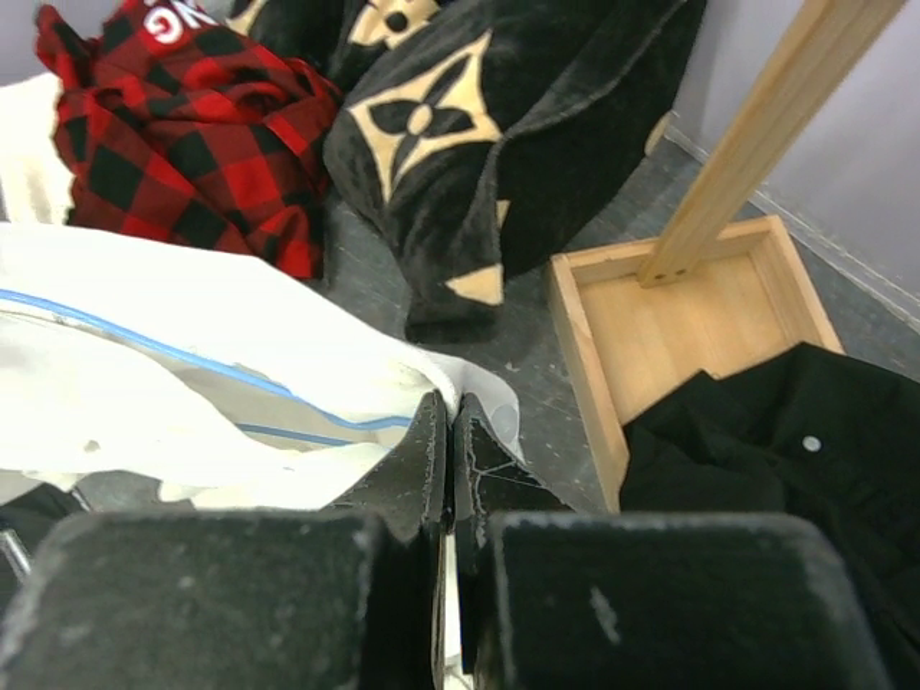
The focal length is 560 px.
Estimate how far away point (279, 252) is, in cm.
53.2
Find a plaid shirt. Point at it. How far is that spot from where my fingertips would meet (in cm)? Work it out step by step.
Where the fingertips would meet: pixel (452, 410), depth ≈ 14.9 cm
Plaid shirt: pixel (190, 135), depth ≈ 50.0 cm
Ahead = object depth - fingertip depth = 50.0 - 14.9 = 35.1 cm
Right of the fingertips ≈ -24.0 cm
Down from the fingertips ≈ -20.6 cm
Straight-line distance = √(ahead² + right² + down²) = √(35.1² + (-24.0)² + (-20.6)²) = 47.2 cm
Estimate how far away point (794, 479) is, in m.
0.42
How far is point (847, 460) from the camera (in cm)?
44.8
